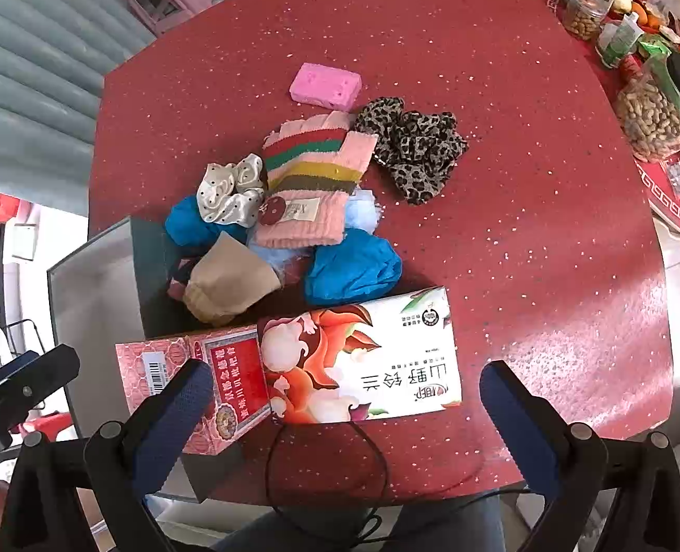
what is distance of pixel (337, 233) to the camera 9.5 in
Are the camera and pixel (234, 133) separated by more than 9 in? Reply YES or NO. YES
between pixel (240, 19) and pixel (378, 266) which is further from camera pixel (240, 19)
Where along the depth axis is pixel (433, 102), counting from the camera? 11.2 in
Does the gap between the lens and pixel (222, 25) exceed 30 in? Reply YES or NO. NO
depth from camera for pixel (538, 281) 10.1 in
